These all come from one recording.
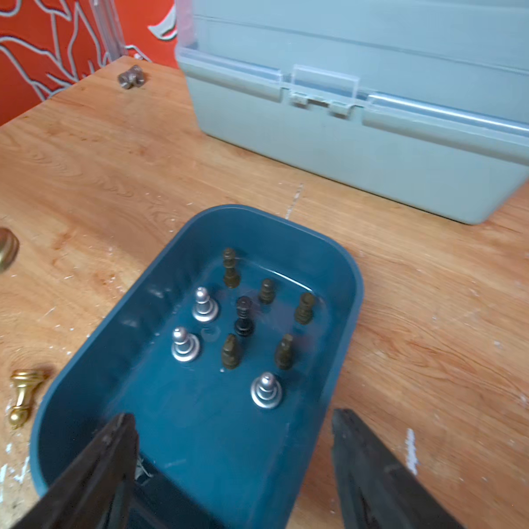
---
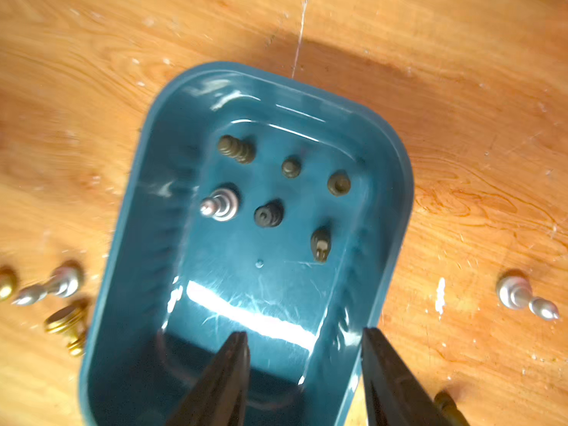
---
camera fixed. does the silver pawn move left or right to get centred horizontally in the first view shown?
right
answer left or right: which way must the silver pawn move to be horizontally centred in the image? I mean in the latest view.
left
